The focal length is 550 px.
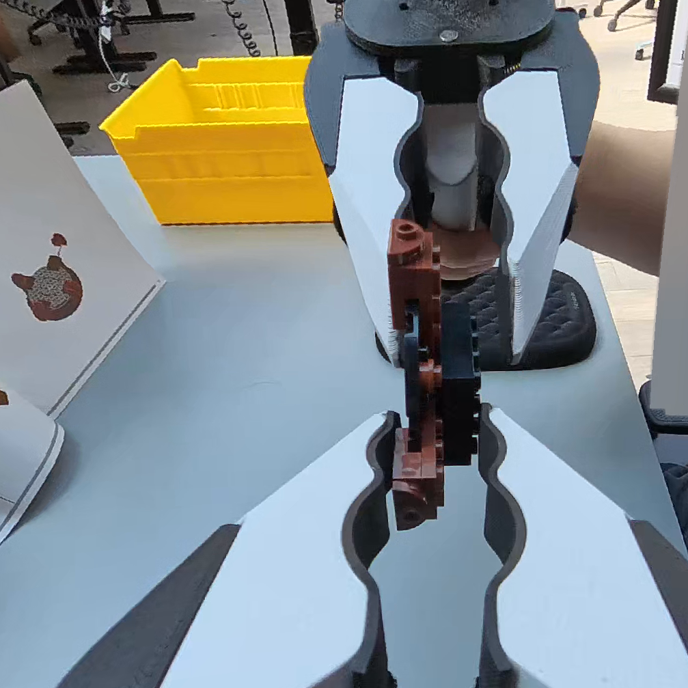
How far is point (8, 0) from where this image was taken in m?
3.161

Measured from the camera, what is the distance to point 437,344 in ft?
0.451

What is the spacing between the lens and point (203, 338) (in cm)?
52.6

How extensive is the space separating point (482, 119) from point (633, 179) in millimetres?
179

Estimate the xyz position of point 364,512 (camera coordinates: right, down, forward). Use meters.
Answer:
(0.004, 0.031, 0.096)

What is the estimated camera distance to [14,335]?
0.467 meters

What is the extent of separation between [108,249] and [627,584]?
559 mm

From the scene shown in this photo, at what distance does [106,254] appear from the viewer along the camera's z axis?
56.0cm

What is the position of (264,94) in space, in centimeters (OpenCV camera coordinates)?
(-8.1, -28.5, 78.7)

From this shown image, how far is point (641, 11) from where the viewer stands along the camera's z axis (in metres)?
4.113

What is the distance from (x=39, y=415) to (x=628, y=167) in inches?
16.51

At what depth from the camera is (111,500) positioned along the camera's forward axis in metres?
0.393

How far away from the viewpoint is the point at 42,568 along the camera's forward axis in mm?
358

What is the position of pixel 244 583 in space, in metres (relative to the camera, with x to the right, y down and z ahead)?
(-0.015, 0.037, 0.081)

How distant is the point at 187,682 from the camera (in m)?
0.066
